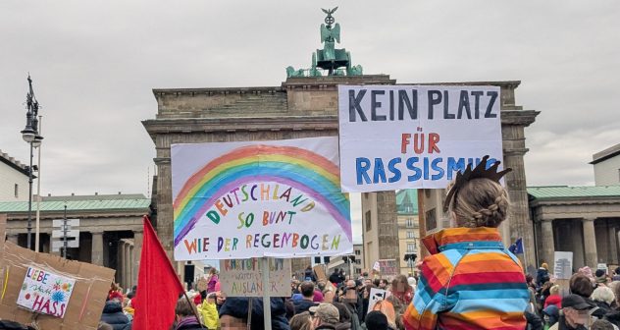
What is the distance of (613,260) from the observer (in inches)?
2283

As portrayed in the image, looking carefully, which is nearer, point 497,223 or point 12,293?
point 497,223

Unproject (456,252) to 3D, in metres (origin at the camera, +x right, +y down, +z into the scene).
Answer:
(0.64, 0.38, 2.88)

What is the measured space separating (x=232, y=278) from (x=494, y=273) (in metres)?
4.65

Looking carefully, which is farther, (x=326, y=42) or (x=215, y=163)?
(x=326, y=42)

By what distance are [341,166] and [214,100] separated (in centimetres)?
4518

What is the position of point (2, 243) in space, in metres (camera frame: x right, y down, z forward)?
(-3.49, 0.89, 7.50)

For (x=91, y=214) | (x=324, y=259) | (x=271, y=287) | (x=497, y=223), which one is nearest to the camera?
(x=497, y=223)

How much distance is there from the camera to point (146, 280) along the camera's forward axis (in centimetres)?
573

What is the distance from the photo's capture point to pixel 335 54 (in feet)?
188

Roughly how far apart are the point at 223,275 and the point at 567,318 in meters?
3.54

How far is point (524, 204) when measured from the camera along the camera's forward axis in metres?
51.6

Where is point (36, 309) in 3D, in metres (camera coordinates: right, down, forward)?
(-3.34, 1.77, 8.09)

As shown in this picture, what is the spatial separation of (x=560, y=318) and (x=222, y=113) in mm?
45615

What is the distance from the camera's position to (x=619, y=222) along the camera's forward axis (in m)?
58.8

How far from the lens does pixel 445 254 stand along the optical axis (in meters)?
2.87

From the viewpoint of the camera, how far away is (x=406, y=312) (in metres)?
2.93

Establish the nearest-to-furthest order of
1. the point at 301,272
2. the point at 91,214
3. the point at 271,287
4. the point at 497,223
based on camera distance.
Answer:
the point at 497,223 → the point at 271,287 → the point at 301,272 → the point at 91,214

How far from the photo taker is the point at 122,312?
33.1ft

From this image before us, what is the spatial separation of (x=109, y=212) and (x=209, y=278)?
37555 mm

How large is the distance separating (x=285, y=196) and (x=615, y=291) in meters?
4.13

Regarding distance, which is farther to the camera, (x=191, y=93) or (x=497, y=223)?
(x=191, y=93)

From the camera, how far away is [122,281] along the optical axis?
62000 mm
